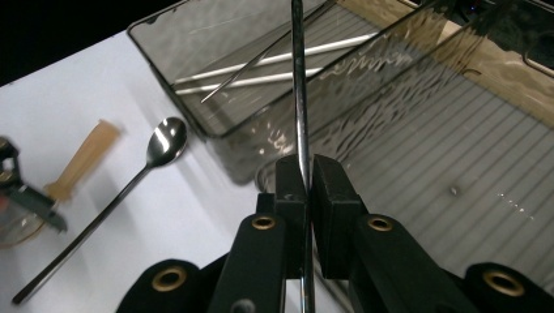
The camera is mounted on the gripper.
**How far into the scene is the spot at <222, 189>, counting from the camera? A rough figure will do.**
242 mm

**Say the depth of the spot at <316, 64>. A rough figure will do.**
304 mm

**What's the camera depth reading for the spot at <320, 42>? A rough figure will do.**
323 mm

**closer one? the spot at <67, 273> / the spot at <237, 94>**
the spot at <67, 273>

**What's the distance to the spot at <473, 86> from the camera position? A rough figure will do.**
272 mm

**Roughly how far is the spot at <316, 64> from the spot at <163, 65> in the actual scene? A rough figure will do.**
158 mm

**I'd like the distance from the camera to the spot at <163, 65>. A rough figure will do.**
285 mm

